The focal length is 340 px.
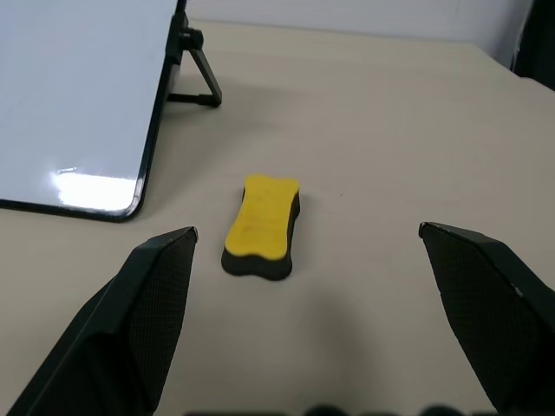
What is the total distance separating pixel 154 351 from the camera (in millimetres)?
71

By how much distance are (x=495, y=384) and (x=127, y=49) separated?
259 mm

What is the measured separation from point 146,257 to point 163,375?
0.027 metres

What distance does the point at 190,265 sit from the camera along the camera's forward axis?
100 millimetres

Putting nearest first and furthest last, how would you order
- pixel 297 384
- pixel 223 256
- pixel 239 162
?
1. pixel 297 384
2. pixel 223 256
3. pixel 239 162

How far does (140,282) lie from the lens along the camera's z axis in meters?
0.067

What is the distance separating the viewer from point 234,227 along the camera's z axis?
0.601 ft

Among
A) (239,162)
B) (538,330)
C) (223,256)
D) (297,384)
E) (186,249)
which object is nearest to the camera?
(538,330)

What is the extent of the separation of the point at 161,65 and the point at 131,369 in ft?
0.689

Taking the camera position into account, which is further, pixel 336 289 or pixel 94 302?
pixel 336 289

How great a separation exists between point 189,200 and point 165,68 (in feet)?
0.291

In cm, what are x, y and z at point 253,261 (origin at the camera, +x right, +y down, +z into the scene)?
(-1.0, 2.7, 17.2)

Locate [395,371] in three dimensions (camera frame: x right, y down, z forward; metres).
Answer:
(0.050, 0.068, 0.141)

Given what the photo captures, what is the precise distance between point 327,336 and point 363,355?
1.7 centimetres

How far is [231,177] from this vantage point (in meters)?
0.249

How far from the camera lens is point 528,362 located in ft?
0.201

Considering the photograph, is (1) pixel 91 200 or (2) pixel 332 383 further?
(1) pixel 91 200

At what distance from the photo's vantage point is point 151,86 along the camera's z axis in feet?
0.730

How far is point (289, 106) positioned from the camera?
34.7 cm

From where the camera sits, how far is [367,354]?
0.483 feet

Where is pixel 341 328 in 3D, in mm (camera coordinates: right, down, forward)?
(32, 56, 158)

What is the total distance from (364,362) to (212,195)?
5.52 inches
